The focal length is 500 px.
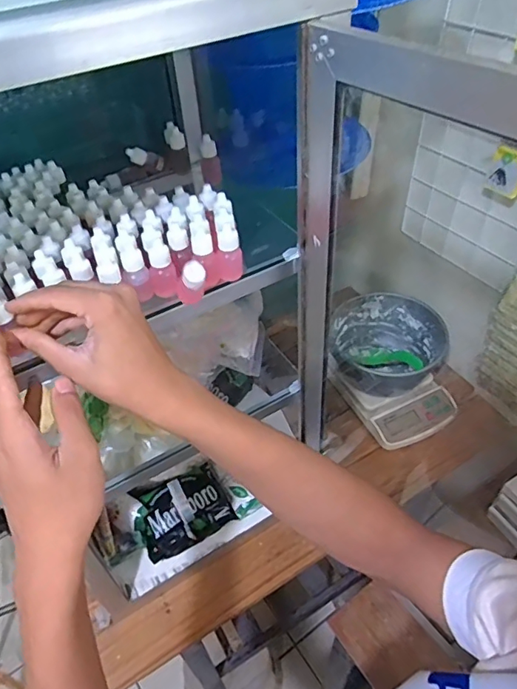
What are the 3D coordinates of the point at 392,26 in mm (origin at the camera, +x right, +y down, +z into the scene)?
(211, -503, 777)

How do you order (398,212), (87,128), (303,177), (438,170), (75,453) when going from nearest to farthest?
(75,453), (303,177), (87,128), (438,170), (398,212)

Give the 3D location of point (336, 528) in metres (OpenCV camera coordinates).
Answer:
(0.065, 0.154, 0.421)

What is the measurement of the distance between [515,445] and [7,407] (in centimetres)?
87.6

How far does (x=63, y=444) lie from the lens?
34.2 cm

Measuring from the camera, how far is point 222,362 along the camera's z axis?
656mm

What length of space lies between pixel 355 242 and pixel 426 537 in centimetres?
73.8

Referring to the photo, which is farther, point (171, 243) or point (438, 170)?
point (438, 170)

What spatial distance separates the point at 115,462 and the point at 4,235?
377 millimetres

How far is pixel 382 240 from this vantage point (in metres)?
0.99

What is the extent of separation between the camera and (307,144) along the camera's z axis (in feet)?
1.25

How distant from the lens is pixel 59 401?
35.7 centimetres

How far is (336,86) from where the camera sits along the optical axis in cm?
32.7

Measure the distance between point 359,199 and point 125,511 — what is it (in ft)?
2.31

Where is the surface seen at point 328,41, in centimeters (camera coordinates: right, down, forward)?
(4.4, -19.4, 31.4)

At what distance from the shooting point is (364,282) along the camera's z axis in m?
1.11

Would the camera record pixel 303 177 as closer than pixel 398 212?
Yes

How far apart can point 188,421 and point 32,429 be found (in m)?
0.11

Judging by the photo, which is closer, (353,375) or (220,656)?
(353,375)

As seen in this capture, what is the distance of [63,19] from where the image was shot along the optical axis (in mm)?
328

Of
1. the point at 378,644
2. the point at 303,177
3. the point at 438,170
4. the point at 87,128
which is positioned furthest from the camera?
the point at 438,170

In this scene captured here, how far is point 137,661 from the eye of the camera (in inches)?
26.05

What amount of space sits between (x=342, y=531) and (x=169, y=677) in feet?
3.86
